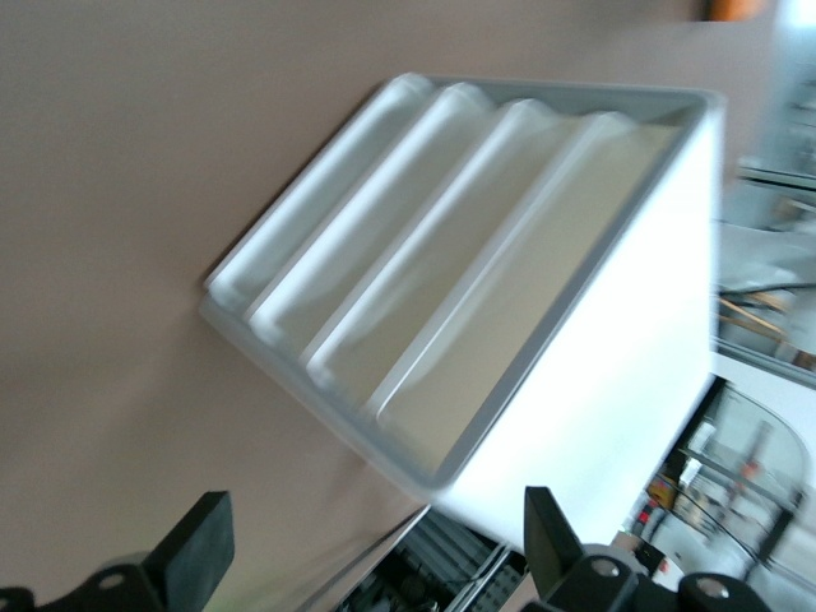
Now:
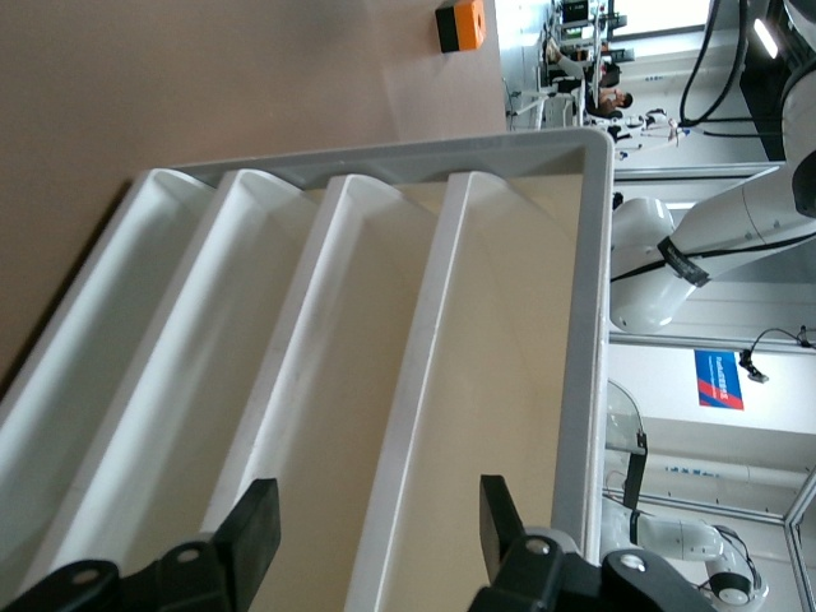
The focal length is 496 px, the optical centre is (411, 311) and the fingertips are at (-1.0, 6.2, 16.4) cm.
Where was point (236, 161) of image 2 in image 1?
[466, 77]
